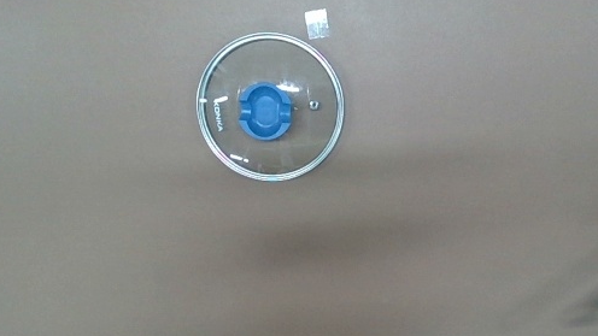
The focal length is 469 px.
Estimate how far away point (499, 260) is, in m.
0.589
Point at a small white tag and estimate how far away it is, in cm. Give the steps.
Position in the image: (318, 20)
Endpoints: (315, 10), (319, 39)
Apparent size = sqrt((319 - 315)^2 + (39 - 10)^2) = 29 px
Actual size: about 3.3 cm
Distance from the camera = focal length * actual size / apparent size = 469 * 3.3 / 29 = 53.4 cm
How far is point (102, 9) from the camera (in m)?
0.520
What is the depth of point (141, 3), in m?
0.518
